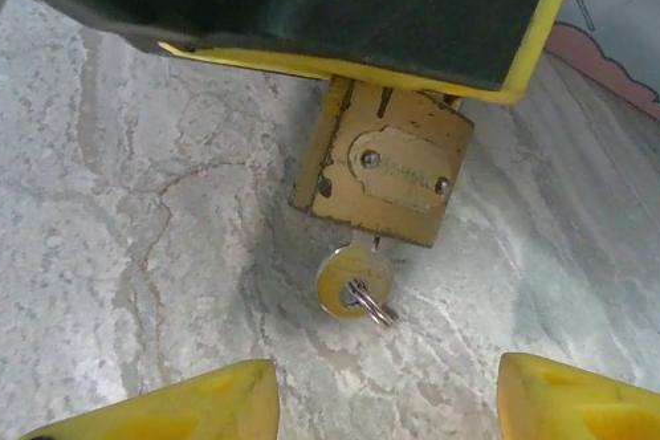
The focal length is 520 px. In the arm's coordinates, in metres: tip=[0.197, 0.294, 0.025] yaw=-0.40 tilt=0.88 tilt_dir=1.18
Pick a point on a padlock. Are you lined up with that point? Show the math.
Padlock: at (388, 166)
Spot straight below the gripper: (390, 386)
Error right in the image: about 0.002 m
Error up in the image: about 0.034 m
Image right, in the arm's axes = (cos(yaw), sin(yaw)) = (cos(-0.40), sin(-0.40)) = (0.921, -0.389)
Image up, in the arm's axes = (-sin(yaw), cos(yaw)) = (0.389, 0.921)
Move = error right * image right + error up * image up = 0.002 * (0.921, -0.389) + 0.034 * (0.389, 0.921) = (0.015, 0.031) m
Goal = tip + move = (0.197, 0.294) + (0.015, 0.031) = (0.212, 0.325) m
Distance to move = sqrt(0.015^2 + 0.031^2) = 0.034 m
Lined up (within 0.02 m)? 0.034 >= 0.02, so no
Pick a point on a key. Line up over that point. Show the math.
Key: at (349, 285)
Spot straight below the gripper: (390, 386)
Error right in the image: about -0.006 m
Error up in the image: about 0.018 m
Image right, in the arm's axes = (cos(yaw), sin(yaw)) = (cos(-0.40), sin(-0.40)) = (0.921, -0.389)
Image up, in the arm's axes = (-sin(yaw), cos(yaw)) = (0.389, 0.921)
Move = error right * image right + error up * image up = -0.006 * (0.921, -0.389) + 0.018 * (0.389, 0.921) = (0.001, 0.019) m
Goal = tip + move = (0.197, 0.294) + (0.001, 0.019) = (0.198, 0.313) m
Distance to move = sqrt(0.001^2 + 0.019^2) = 0.019 m
Lined up before moving (within 0.02 m)? 0.019 < 0.02, so yes
